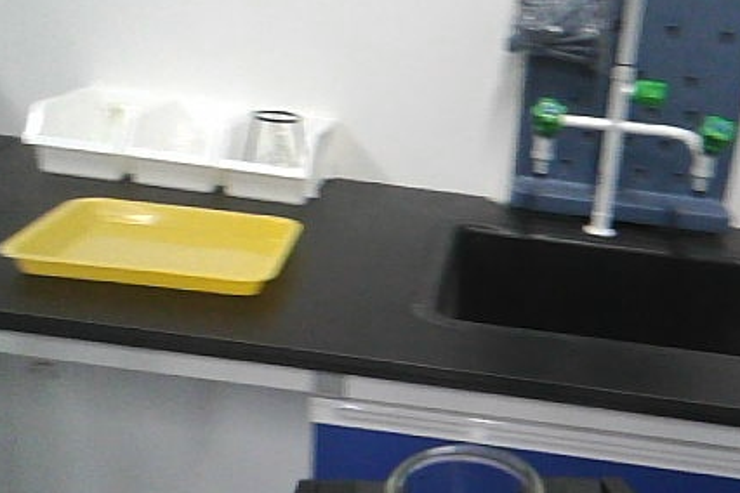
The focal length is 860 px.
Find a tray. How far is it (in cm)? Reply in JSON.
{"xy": [145, 243], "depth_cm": 120.2}
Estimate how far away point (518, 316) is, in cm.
148.9
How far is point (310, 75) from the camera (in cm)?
157.6
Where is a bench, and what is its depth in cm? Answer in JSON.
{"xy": [332, 297], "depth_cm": 110.2}
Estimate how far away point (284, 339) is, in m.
0.977
